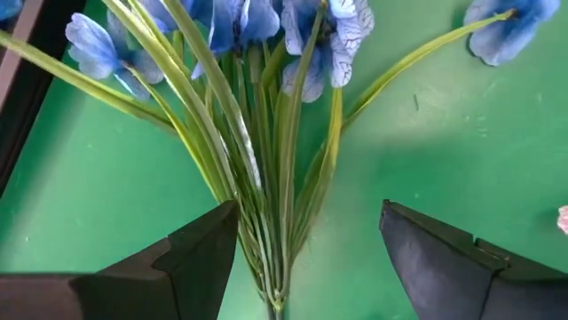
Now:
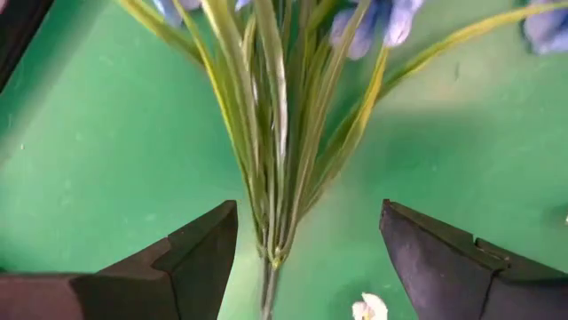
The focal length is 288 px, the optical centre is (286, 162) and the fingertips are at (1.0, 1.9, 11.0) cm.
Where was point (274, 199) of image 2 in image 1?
[263, 243]
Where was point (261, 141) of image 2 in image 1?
[240, 192]
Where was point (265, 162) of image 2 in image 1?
[248, 211]
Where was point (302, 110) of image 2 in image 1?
[274, 156]
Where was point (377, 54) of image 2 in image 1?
[331, 94]
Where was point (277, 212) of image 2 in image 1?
[268, 254]
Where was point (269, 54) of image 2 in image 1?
[229, 116]
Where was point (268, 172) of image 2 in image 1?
[253, 220]
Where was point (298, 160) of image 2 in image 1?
[278, 200]
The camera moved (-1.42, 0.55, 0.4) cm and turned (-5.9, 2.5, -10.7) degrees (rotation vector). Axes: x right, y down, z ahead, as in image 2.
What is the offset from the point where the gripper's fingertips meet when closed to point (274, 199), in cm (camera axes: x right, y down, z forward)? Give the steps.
Match in image 1: (263, 243)
Lens distortion: small
Corrected for the turn = (263, 243) rotated by (5.9, -2.5, 10.7) degrees = (239, 206)
Disparity in x = 239 - 274 = -35 px
Pixels from centre = 239 - 286 = -47 px
Depth = (focal length * move right - pixels from centre * move ahead) / disparity = (288 * (-1.42) - (-47) * 0.4) / (-35) = (-408.96 - (-18.8)) / (-35) = -390.16 / (-35) = 11.1 cm
Right of the camera = (x - centre x) * depth / focal length = (274 - 286) * 11.1 / 288 = -0.5 cm
Down from the camera = (y - centre y) * depth / focal length = (199 - 162) * 11.1 / 288 = 1.4 cm
Offset = (right, down, depth) - fingertips = (-0.5, 1.4, 11.1) - (1.0, 1.9, 11.0) = (-1.5, -0.5, 0.1) cm
Would closing now pinch that exact spot? yes
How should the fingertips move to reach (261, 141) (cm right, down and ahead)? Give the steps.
Match in image 1: (240, 192)
Lens distortion: small
Corrected for the turn = (240, 192) rotated by (5.9, -2.5, 10.7) degrees = (225, 152)
Disparity in x = 225 - 261 = -36 px
Pixels from centre = 225 - 286 = -61 px
Depth = (focal length * move right - pixels from centre * move ahead) / disparity = (288 * (-1.42) - (-61) * 0.4) / (-36) = (-408.96 - (-24.4)) / (-36) = -384.56 / (-36) = 10.7 cm
Right of the camera = (x - centre x) * depth / focal length = (261 - 286) * 10.7 / 288 = -0.9 cm
Down from the camera = (y - centre y) * depth / focal length = (141 - 162) * 10.7 / 288 = -0.8 cm
Offset = (right, down, depth) - fingertips = (-0.9, -0.8, 10.7) - (1.0, 1.9, 11.0) = (-1.9, -2.7, -0.3) cm
Would closing now pinch that exact spot? no
